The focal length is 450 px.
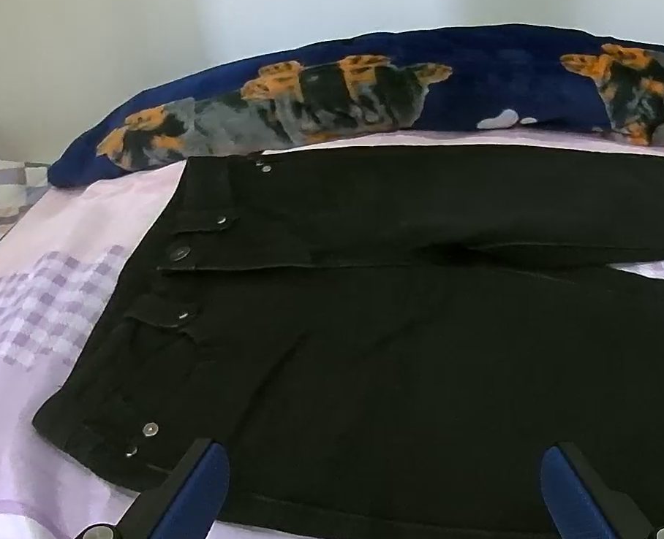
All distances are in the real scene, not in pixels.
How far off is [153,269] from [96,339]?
79 mm

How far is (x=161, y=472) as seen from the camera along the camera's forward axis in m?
0.218

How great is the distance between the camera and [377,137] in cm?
51.3

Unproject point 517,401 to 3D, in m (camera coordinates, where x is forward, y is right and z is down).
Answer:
(0.230, 0.104, 0.074)

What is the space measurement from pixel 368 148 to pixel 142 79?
422 millimetres

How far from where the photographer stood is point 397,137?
50.7 centimetres

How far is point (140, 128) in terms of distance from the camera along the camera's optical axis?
1.719ft

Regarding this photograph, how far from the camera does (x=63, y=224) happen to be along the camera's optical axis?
46.8cm

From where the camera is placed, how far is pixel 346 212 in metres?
0.383

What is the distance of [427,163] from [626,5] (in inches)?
16.37

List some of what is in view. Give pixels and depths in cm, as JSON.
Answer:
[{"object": "lilac checked bed sheet", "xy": [14, 323], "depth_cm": 34.5}, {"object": "navy cat-print bolster", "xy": [454, 110], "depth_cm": 47.8}]

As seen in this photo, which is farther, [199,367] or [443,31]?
[443,31]

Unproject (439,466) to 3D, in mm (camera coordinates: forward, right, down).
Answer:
(209, 54, 100)

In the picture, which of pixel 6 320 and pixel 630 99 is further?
pixel 630 99

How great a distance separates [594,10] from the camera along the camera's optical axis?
47.6 cm

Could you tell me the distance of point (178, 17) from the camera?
1.878 ft

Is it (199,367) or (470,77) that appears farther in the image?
(470,77)

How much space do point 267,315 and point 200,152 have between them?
0.994ft
